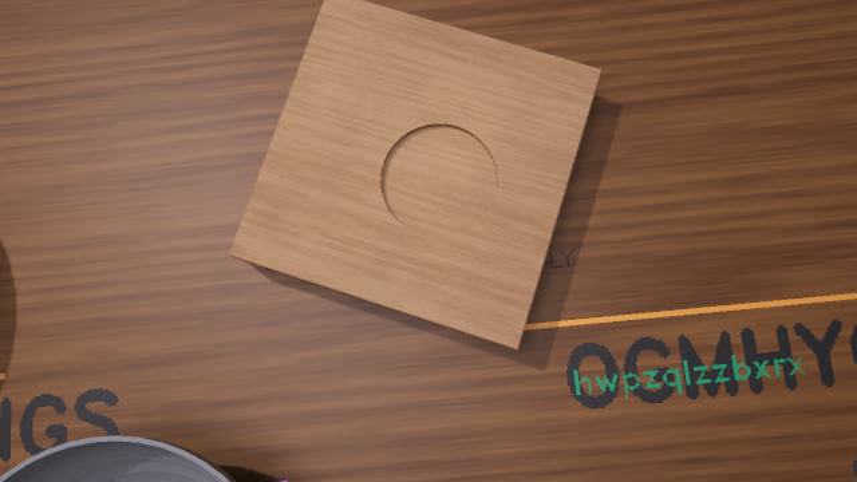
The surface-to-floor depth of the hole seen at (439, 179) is 0.3 cm.
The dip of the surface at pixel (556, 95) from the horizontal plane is 0°.
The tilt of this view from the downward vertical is 9°.
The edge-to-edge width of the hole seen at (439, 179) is 4.5 cm.
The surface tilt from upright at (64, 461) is 25°.
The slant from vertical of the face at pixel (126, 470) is 42°.
